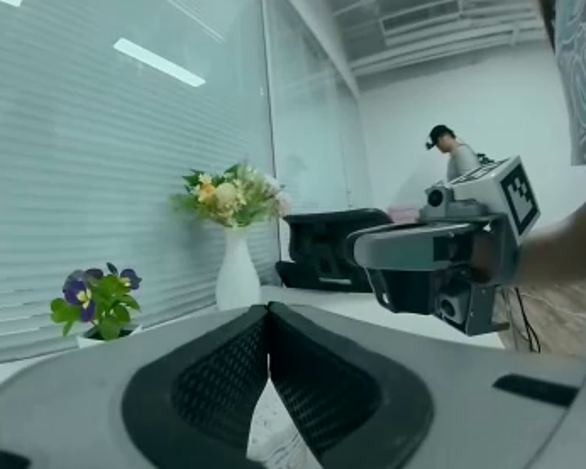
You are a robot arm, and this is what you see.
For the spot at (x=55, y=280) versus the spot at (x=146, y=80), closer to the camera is the spot at (x=55, y=280).
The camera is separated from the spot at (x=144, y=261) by 475mm.
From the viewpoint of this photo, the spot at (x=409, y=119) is 2582mm away.
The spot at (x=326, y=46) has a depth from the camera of 1685mm.
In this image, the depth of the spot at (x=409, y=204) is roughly 2656mm.
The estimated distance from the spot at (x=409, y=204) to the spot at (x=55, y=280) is 2870mm.
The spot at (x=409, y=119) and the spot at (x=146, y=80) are 2852mm apart.
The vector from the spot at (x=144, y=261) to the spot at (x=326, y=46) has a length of 2041mm.
